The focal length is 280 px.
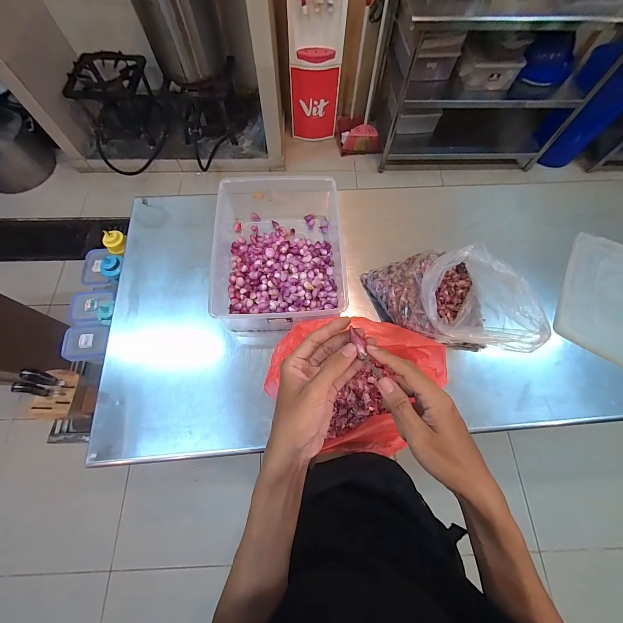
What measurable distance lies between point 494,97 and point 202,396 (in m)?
2.111

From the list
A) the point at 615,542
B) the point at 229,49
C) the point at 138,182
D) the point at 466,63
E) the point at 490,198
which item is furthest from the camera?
the point at 138,182

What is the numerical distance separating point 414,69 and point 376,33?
0.298m

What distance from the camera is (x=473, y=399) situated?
0.620 meters

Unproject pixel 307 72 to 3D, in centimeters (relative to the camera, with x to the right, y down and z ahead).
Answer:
(-2.5, -135.8, 159.2)

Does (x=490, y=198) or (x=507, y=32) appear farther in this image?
(x=507, y=32)

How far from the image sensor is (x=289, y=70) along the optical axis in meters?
1.580

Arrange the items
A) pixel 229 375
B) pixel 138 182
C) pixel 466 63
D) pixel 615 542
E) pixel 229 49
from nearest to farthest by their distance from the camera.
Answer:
pixel 229 375 → pixel 615 542 → pixel 466 63 → pixel 229 49 → pixel 138 182

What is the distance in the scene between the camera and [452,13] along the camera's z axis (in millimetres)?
1199

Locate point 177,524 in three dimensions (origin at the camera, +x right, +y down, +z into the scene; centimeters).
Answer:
(-56.0, 89.0, 117.2)

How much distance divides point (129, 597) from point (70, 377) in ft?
3.574

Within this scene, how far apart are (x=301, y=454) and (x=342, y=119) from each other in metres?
2.200

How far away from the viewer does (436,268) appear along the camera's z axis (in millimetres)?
589

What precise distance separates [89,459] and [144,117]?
199.2 cm

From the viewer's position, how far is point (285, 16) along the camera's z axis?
1373mm

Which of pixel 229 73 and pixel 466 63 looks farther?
pixel 229 73

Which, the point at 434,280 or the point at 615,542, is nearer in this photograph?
the point at 434,280

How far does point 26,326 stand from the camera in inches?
46.02

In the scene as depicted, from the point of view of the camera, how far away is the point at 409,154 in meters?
1.770

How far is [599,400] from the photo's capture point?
62.1cm

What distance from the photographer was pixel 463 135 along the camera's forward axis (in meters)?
1.765

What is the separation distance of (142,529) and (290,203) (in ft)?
4.679

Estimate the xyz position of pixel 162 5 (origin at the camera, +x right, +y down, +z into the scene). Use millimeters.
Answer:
(-651, -1335, 1225)
